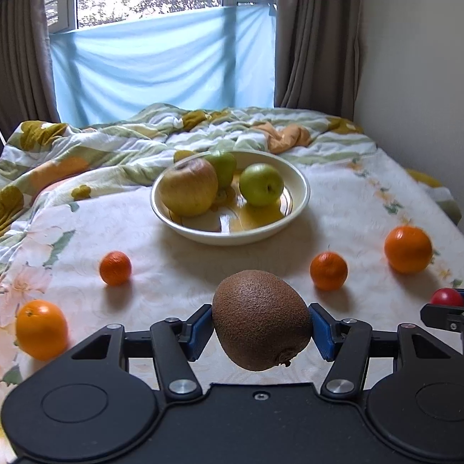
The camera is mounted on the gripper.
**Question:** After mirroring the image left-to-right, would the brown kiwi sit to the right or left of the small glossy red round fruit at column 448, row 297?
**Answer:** right

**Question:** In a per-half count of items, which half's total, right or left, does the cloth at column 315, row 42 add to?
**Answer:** right

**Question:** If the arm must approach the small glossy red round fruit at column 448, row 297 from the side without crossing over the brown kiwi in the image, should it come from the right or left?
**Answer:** right

